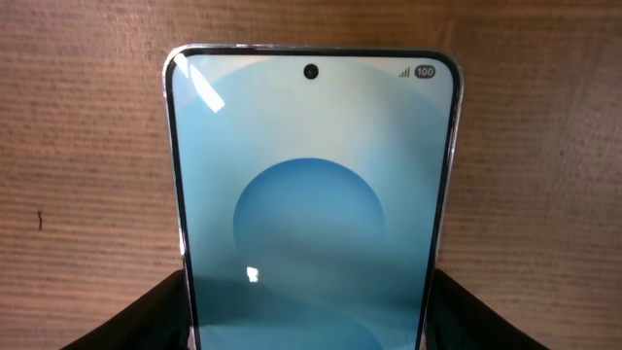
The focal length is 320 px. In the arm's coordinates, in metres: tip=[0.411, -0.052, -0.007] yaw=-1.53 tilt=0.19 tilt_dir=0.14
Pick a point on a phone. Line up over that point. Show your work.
Phone: pixel (314, 127)
Spot straight below the gripper: (308, 287)
Error right in the image ≈ 0.002 m
Error up in the image ≈ 0.049 m
Image right, in the arm's axes = (cos(yaw), sin(yaw)) = (cos(-1.53), sin(-1.53)) = (0.041, -0.999)
Image up, in the arm's axes = (-sin(yaw), cos(yaw)) = (0.999, 0.041)
Move = error right · image right + error up · image up = 0.002 · (0.041, -0.999) + 0.049 · (0.999, 0.041) = (0.049, 0.000) m
Target = tip + move = (0.411, -0.052) + (0.049, 0.000) = (0.460, -0.052) m
Distance to move = √(0.049² + 0.000²) = 0.049 m
Lined up to begin with (within 0.02 m)? 0.049 ≥ 0.02, so no
